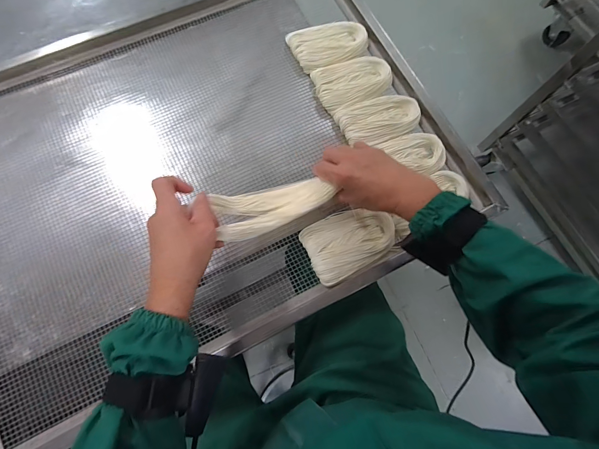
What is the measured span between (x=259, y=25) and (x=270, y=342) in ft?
2.919

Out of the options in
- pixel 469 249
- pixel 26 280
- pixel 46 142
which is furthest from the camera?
pixel 46 142

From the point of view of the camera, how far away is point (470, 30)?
1429mm

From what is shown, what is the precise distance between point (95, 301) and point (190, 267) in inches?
9.65

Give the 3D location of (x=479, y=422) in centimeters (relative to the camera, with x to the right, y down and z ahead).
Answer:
(34.0, 37.4, 60.4)

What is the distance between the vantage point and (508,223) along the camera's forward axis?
1318 mm

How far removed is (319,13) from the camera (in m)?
1.012

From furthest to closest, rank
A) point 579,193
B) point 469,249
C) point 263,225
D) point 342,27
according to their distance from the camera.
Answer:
point 579,193
point 342,27
point 263,225
point 469,249

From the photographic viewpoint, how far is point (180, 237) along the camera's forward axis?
319 mm

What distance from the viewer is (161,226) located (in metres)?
0.326

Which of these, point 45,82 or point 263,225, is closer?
point 263,225

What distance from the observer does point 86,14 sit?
1.982ft

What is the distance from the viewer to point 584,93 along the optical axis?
0.791m

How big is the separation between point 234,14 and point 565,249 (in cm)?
123.6

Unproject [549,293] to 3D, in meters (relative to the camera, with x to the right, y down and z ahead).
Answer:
(0.245, 0.067, 0.313)

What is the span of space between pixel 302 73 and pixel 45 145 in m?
0.446

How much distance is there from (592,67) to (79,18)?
109.6 cm

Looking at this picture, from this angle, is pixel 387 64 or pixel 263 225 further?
pixel 387 64

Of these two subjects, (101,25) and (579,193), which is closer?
(101,25)

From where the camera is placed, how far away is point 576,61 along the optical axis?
75.8 cm

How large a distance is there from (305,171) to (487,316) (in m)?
0.319

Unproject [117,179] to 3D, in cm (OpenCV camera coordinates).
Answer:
(-29.2, -7.3, 51.2)

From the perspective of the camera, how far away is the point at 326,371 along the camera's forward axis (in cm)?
45.0
